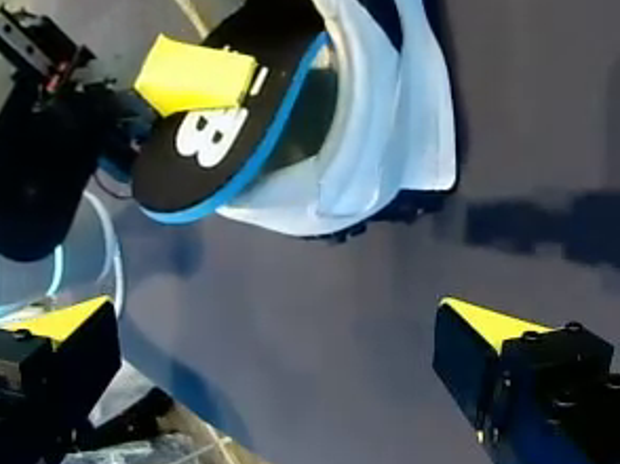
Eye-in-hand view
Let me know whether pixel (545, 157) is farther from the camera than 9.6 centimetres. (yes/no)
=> Yes.
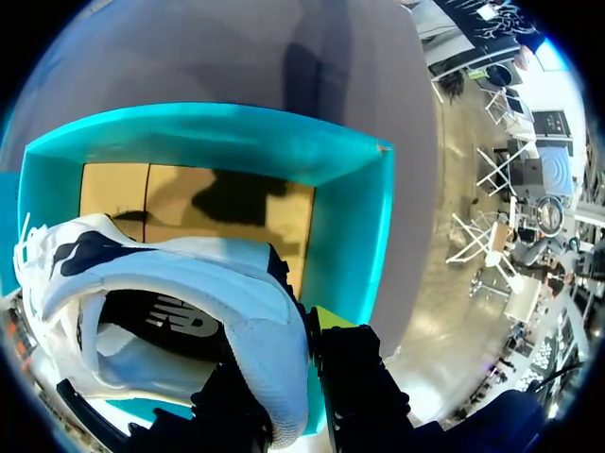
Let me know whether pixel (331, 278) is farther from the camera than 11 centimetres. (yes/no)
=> Yes.
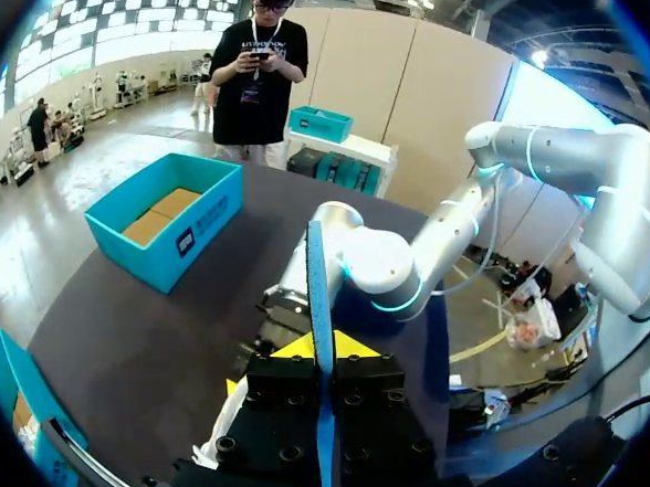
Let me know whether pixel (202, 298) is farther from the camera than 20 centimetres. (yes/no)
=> Yes.
